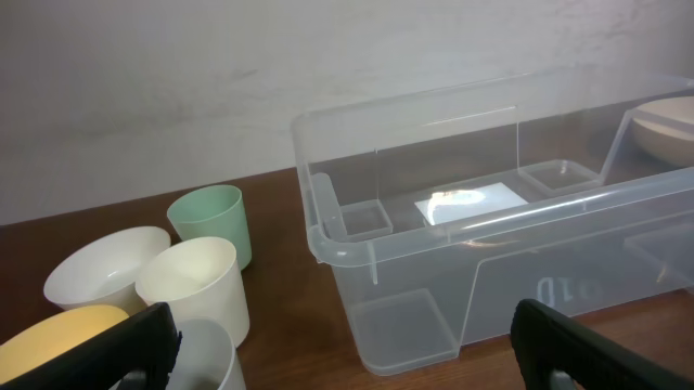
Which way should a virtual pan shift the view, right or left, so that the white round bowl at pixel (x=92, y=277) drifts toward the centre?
left
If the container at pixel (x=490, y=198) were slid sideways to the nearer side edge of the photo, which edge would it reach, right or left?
right
